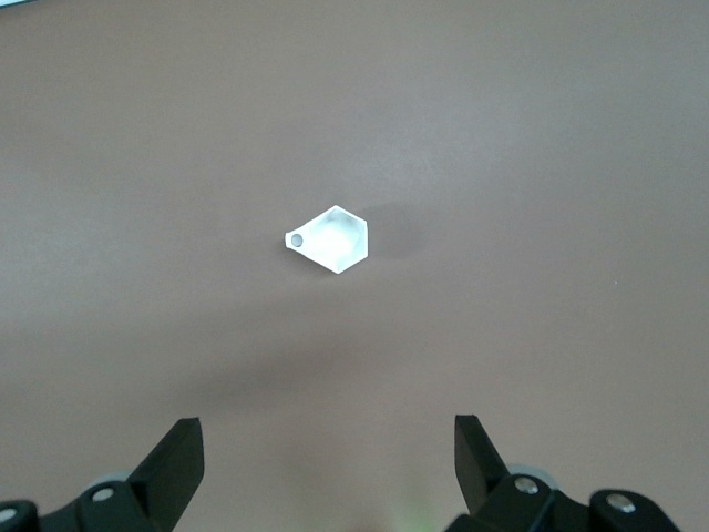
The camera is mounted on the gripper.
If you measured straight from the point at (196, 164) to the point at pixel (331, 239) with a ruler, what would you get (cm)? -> 23.2
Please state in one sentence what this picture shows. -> The picture shows a small, pale, angular object with a round hole or spot near one end, lying on a plain greyish surface between two dark gripper fingers at the lower edge.
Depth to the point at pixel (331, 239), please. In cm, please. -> 64.3
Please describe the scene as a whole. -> A plain, greyish-beige surface with soft shadows and faint reflections fills most of the view. A single small, whitish, angular piece with a round mark near its narrow end lies near the centre. Two black gripper fingers with visible round fasteners extend into the frame from the lower left and lower right.
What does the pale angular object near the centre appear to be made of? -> Possibly plastic or another smooth material
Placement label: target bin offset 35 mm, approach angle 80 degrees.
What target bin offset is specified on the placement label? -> 35 mm
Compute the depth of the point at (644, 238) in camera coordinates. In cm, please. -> 64.3
